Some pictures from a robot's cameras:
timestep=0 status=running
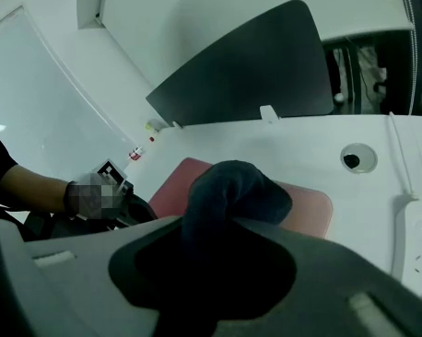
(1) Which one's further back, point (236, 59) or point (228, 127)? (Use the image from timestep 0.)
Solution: Point (228, 127)
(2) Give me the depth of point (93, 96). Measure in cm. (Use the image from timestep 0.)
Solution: 67.4 centimeters
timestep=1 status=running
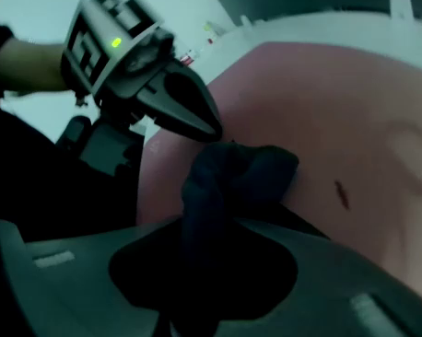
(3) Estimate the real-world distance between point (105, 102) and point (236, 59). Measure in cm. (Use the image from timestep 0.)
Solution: 93.0 centimeters
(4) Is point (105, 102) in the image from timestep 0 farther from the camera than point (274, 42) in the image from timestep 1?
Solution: Yep
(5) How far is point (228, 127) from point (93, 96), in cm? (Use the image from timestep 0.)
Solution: 92.7 centimeters
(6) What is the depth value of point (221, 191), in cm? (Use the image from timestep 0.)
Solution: 10.2 centimeters
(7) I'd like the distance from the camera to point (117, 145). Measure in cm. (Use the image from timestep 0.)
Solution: 85.4 centimeters
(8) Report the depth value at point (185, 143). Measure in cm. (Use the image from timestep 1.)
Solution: 20.8 centimeters
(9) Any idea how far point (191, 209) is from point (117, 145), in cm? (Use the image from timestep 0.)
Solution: 100.9 centimeters
